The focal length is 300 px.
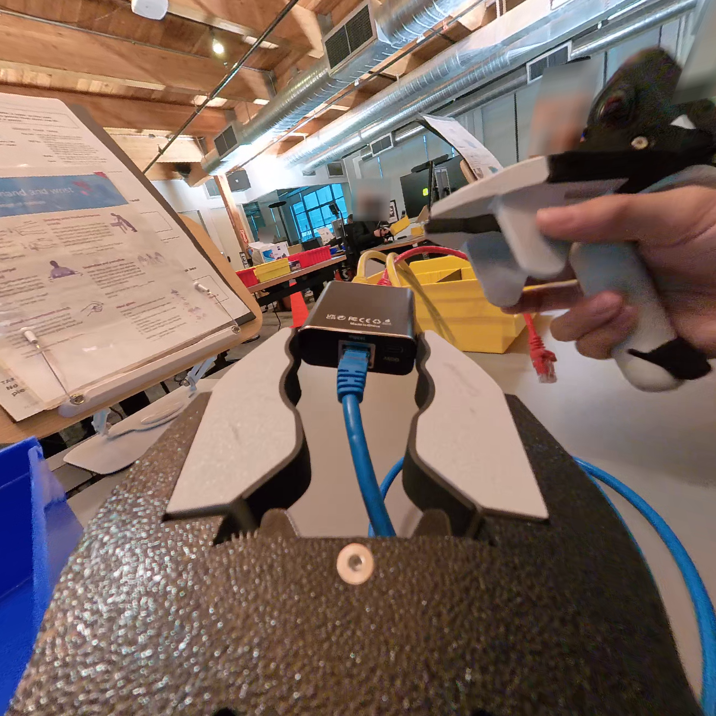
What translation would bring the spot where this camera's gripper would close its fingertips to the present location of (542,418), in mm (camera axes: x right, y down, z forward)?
(162, 64, 120)

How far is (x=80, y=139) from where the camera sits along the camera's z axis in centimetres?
44.3

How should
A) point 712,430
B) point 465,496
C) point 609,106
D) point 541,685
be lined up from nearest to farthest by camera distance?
point 541,685 → point 465,496 → point 609,106 → point 712,430

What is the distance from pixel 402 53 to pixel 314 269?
14.066 ft

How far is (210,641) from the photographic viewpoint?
4.1 cm

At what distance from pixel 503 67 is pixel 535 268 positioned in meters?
6.737

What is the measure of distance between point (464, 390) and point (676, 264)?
148 millimetres

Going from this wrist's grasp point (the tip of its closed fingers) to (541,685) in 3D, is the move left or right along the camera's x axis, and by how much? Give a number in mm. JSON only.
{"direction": "right", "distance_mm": 23}

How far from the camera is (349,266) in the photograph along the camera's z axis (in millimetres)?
4306

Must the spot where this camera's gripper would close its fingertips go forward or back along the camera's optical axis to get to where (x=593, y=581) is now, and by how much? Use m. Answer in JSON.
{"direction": "back", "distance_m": 0.093}

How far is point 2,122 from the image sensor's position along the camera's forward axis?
0.390 meters

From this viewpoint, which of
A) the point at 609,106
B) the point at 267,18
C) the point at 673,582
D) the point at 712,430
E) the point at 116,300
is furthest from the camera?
the point at 267,18

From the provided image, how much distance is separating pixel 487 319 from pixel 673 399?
179 millimetres

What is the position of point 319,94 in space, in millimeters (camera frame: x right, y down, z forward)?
(-492, -3360, 3826)

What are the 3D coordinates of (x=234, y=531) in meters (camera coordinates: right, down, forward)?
(-0.026, 0.036, 0.063)

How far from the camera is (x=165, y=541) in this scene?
0.055 m

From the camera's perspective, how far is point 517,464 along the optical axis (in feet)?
0.227

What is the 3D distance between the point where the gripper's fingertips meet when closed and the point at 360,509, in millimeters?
148

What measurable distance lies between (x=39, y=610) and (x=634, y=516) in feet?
0.891

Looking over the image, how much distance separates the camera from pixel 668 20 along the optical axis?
4.305 metres

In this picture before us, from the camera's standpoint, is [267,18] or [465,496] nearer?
[465,496]

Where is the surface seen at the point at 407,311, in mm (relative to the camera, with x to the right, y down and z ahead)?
(23, -22, 140)

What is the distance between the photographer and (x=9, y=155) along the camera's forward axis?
1.221 feet

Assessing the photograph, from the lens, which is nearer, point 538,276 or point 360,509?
point 538,276

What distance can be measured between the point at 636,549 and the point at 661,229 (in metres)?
0.154

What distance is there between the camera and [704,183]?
0.143 m

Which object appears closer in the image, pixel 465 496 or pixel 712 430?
pixel 465 496
